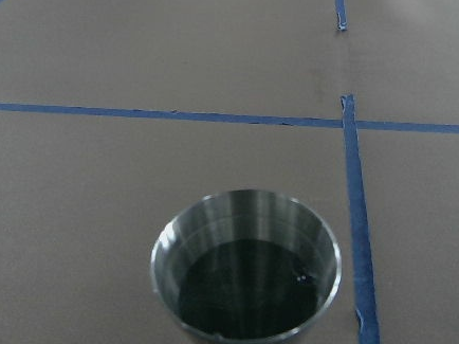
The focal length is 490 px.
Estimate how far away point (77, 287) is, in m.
0.254
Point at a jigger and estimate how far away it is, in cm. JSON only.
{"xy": [244, 265], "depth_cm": 15.7}
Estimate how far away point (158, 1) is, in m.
0.575
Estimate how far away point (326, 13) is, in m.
0.533
